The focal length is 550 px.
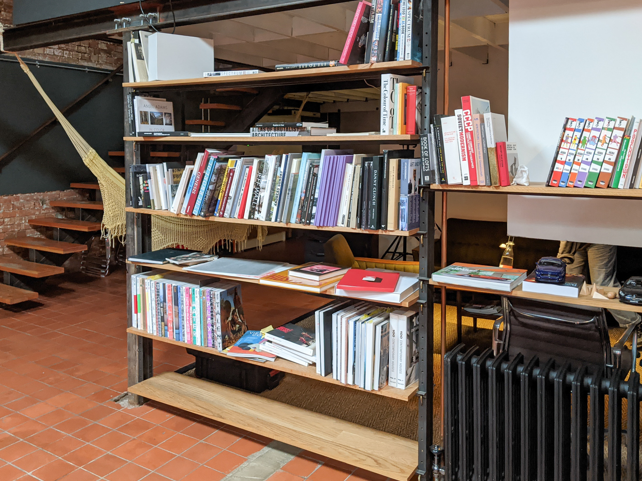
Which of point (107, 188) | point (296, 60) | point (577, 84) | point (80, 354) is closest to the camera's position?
point (577, 84)

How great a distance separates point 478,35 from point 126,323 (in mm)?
3627

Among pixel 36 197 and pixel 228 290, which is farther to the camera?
pixel 36 197

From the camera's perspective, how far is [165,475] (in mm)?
2407

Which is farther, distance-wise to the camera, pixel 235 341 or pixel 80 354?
pixel 80 354

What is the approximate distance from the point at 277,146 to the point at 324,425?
19.6 ft

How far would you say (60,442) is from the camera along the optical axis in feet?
8.76

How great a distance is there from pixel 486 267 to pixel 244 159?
1211mm

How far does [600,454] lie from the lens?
187 cm

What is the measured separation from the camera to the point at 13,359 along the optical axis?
3.72 m

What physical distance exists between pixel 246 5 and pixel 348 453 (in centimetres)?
203

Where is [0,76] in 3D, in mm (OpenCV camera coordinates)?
(-3158, -1615, 5361)

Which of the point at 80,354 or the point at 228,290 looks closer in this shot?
the point at 228,290

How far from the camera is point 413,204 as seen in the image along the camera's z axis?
219 centimetres

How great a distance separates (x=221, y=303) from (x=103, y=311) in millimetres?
2522

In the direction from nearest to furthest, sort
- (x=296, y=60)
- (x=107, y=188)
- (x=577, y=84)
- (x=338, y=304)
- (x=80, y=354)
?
(x=577, y=84), (x=338, y=304), (x=80, y=354), (x=107, y=188), (x=296, y=60)

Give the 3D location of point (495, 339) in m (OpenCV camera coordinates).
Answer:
(0.86, 0.49, 2.71)

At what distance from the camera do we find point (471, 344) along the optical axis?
13.0 ft

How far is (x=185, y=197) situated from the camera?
9.04ft

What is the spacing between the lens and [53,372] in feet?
11.5

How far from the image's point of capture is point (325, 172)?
2347mm

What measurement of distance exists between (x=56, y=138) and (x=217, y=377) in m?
4.01

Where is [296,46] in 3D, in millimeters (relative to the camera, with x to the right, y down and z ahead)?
(-217, -1695, 4782)
